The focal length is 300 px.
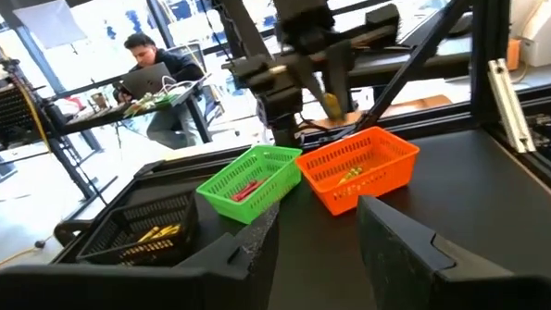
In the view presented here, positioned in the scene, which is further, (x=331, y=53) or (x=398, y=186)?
(x=398, y=186)

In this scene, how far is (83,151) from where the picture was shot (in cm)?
340.8

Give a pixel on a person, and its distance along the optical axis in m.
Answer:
[175,62], 2.284 m

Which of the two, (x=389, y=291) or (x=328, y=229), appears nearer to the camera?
(x=389, y=291)

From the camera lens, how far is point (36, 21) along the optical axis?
2.876 m

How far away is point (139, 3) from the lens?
117.38 inches

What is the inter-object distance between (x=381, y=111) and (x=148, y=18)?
3.189 meters

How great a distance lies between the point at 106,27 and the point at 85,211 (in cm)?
184.9

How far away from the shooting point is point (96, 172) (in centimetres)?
317.5

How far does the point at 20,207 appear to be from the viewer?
3.028 meters

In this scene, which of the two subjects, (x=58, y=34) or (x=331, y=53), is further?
(x=58, y=34)

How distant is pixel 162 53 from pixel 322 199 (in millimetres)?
2282

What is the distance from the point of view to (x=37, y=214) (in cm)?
279.1

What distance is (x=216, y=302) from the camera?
43 mm

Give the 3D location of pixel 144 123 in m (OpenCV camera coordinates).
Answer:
(-1.278, -0.306, 2.945)

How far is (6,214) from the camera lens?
9.805ft

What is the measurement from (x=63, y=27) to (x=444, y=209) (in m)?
3.622

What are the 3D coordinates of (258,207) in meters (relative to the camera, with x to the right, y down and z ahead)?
(-0.024, 0.079, 0.447)
